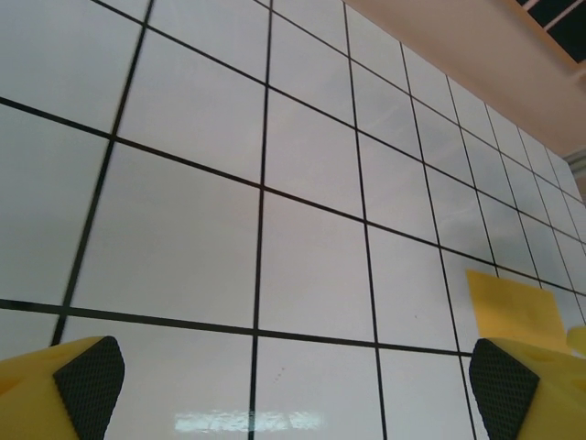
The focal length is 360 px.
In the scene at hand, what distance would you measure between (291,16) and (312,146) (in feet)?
0.506

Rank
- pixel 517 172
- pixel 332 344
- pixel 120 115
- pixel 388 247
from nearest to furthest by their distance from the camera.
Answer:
pixel 120 115 < pixel 332 344 < pixel 388 247 < pixel 517 172

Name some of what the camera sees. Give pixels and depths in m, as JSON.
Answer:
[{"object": "sheet", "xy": [513, 307], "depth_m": 0.392}]

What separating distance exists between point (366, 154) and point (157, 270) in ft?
0.744

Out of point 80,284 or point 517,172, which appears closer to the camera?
point 80,284

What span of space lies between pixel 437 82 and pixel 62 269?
0.509 m

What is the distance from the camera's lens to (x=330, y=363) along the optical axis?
9.25 inches

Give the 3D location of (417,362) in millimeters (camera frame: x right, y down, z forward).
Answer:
(98, 109, 280)

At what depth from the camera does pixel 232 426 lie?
0.187 meters

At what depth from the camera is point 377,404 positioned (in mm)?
244

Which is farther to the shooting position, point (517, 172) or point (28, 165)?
point (517, 172)

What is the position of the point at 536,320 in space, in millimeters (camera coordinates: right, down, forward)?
(281, 112, 411)

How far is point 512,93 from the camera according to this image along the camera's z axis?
0.609 meters

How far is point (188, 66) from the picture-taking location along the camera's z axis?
10.36 inches

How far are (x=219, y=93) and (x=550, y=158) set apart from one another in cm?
68.2

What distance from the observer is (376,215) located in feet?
1.048

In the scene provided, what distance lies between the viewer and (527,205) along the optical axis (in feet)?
1.729

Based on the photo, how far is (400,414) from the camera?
25.1 cm
